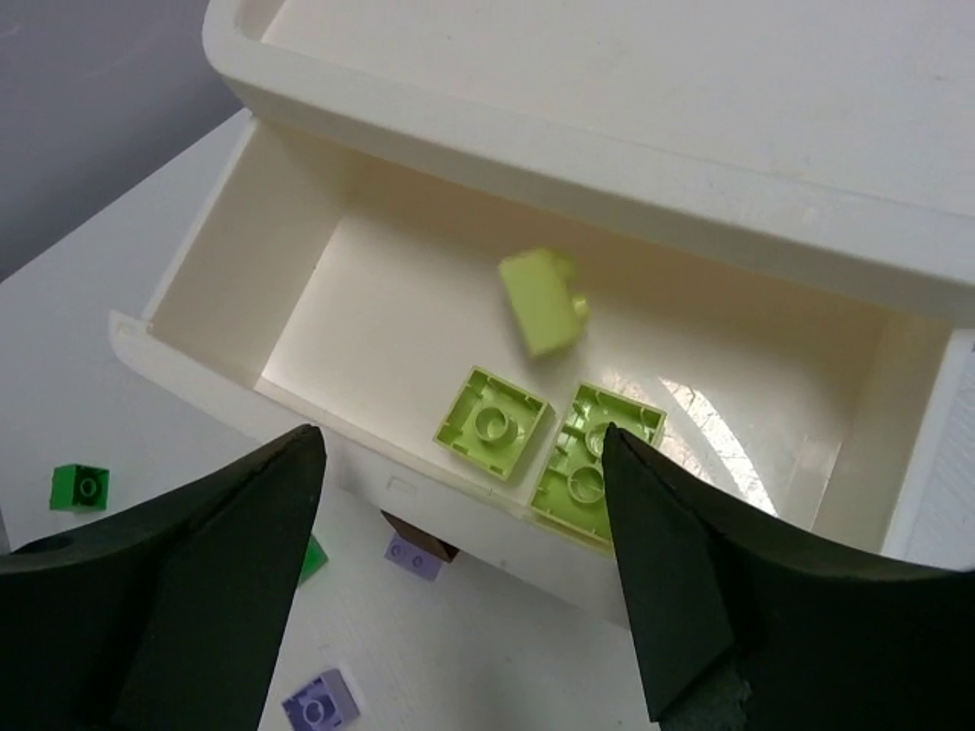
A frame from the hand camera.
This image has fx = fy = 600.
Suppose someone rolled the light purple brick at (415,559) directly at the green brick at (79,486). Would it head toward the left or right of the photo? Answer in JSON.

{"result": "left"}

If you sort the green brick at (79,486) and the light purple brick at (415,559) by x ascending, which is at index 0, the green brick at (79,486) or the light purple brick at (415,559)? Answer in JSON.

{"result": "the green brick"}

